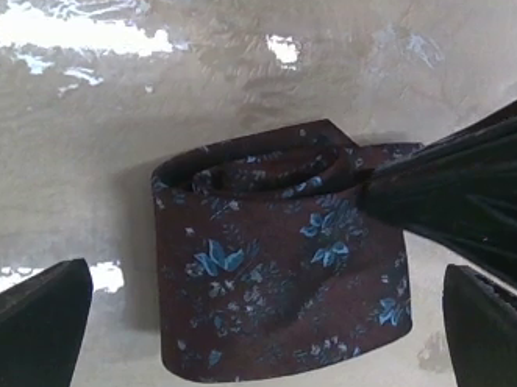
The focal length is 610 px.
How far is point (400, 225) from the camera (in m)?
0.206
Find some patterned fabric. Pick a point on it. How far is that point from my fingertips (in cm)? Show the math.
Where the fingertips would meet: pixel (263, 275), depth: about 14.8 cm
Patterned fabric: pixel (281, 283), depth: about 20.3 cm
Ahead = object depth - fingertip depth = 20.3 - 14.8 = 5.5 cm
Right of the fingertips: about 0.3 cm
Down from the fingertips: about 1.2 cm
Straight-line distance = sqrt(ahead^2 + right^2 + down^2) = sqrt(5.5^2 + 0.3^2 + 1.2^2) = 5.6 cm
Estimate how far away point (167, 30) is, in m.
0.229
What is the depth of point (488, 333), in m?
0.114
